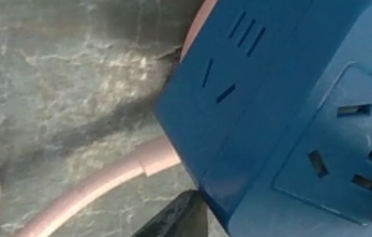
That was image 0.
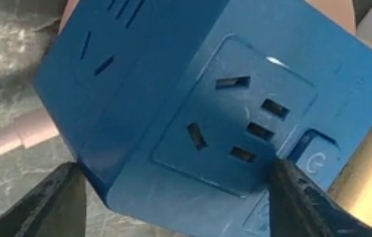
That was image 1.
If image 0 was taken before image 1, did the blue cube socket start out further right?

yes

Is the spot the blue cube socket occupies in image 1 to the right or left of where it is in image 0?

left

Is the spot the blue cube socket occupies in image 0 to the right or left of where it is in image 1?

right

